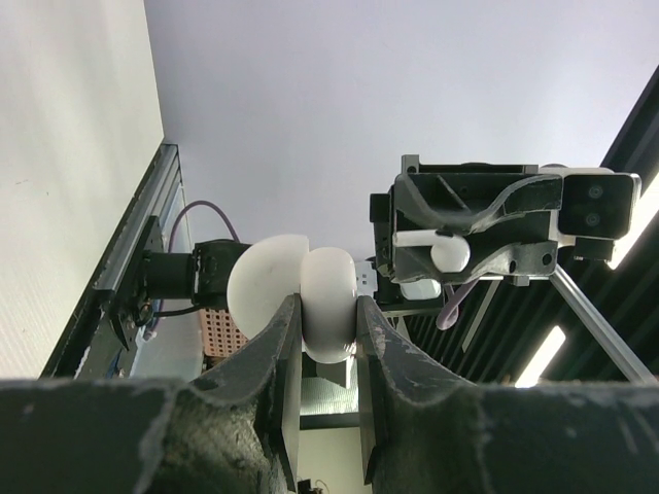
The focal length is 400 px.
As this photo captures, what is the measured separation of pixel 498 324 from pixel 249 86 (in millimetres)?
2998

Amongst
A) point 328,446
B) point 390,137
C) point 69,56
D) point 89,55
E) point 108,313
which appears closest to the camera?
point 69,56

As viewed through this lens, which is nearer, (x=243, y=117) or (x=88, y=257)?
(x=88, y=257)

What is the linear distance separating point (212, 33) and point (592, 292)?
234.4cm

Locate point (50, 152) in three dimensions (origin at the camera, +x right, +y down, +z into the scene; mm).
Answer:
(-227, -74, 315)

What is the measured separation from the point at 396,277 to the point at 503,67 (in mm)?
665

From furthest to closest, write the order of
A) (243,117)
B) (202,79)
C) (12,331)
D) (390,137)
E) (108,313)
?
1. (390,137)
2. (243,117)
3. (202,79)
4. (108,313)
5. (12,331)

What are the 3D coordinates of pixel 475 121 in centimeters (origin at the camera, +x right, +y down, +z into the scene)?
(27.7, -24.7, 79.5)

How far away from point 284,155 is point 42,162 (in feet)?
1.700

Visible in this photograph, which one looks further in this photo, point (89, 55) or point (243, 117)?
point (243, 117)

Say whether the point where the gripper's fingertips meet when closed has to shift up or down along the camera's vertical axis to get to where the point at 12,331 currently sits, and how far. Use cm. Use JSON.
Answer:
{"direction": "down", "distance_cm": 3.9}

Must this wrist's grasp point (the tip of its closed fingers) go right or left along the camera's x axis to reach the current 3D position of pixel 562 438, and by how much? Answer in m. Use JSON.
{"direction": "right", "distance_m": 0.020}

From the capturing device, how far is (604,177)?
0.822ft

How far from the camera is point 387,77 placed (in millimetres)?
721

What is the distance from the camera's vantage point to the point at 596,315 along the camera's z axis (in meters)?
0.968

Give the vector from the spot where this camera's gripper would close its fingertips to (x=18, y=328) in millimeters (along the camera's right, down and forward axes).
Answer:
(-220, 39, 128)

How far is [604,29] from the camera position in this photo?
27.84 inches

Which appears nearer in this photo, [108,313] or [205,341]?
[108,313]

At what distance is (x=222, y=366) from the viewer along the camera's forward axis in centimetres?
8.1

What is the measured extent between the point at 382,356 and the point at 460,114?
785 mm

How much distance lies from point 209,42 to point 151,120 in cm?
16.9

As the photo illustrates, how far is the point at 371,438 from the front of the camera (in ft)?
0.233

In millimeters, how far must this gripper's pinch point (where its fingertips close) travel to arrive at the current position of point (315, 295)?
17

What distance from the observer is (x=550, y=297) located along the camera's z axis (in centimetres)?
255.7

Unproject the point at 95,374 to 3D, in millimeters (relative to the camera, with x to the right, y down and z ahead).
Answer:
(-237, 126, 390)

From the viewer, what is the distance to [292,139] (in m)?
0.773

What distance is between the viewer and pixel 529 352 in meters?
2.864
